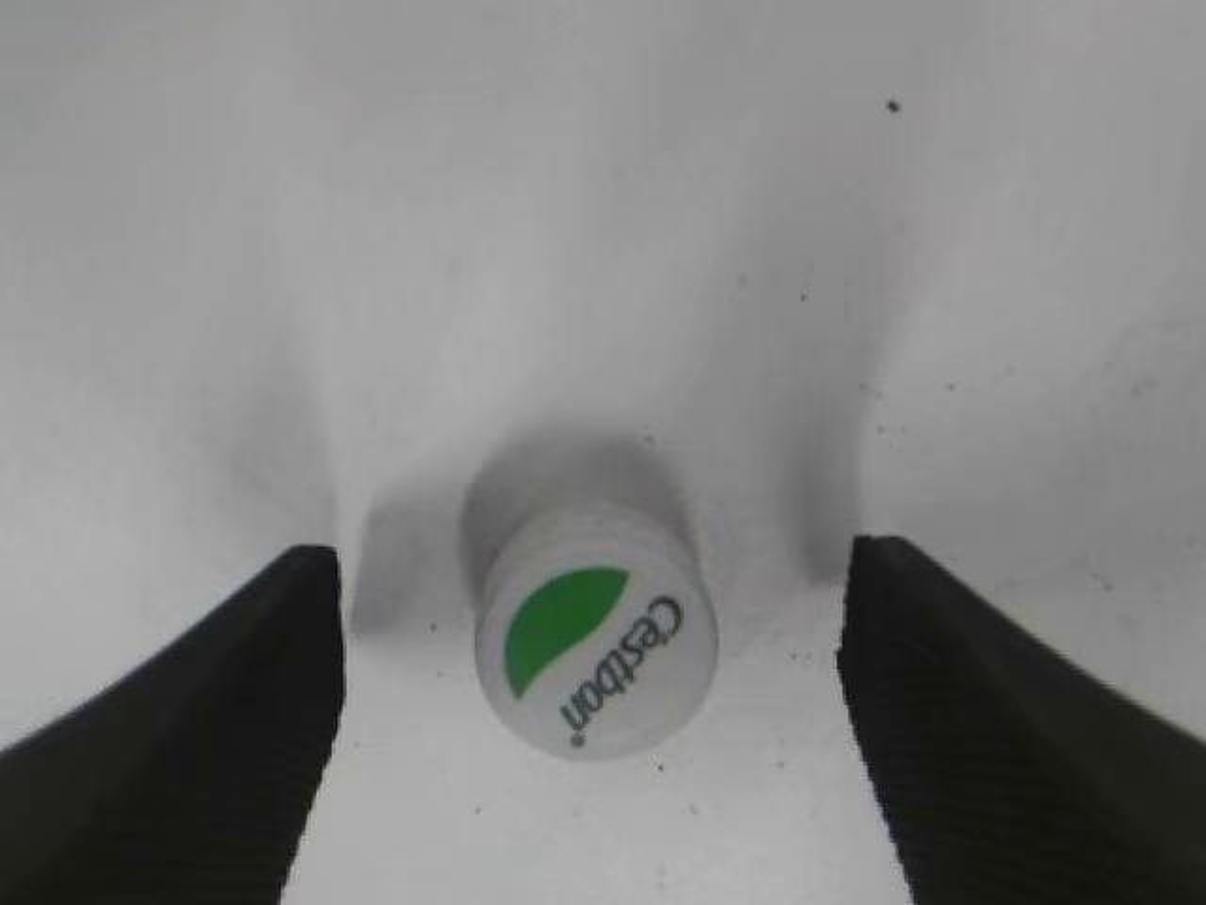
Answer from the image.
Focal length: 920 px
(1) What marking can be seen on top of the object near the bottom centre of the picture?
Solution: A green leaf-like shape and "C'estbon" lettering
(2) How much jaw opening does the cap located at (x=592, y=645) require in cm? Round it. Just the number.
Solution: 3
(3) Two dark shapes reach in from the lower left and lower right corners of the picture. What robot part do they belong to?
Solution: Gripper
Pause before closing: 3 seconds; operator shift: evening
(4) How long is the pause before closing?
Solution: The pause before closing is 3 seconds.
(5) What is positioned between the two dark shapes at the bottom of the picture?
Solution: A bottle with a white cap
